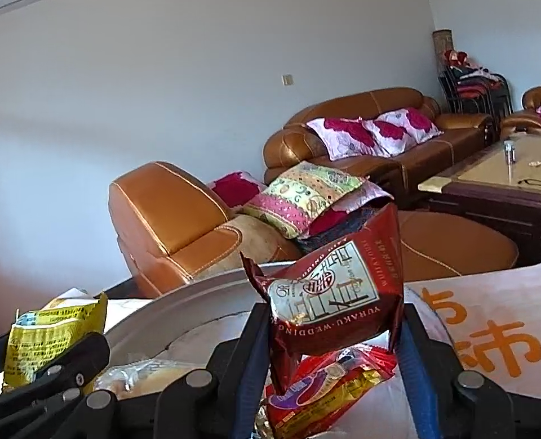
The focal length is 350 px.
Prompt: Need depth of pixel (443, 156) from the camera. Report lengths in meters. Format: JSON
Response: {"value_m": 2.33}

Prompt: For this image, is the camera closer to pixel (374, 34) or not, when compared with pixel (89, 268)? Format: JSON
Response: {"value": false}

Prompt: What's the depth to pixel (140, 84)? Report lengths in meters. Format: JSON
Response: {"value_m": 2.11}

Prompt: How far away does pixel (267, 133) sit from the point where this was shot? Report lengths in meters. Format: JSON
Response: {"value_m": 2.68}

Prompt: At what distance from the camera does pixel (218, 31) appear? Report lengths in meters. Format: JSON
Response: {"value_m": 2.34}

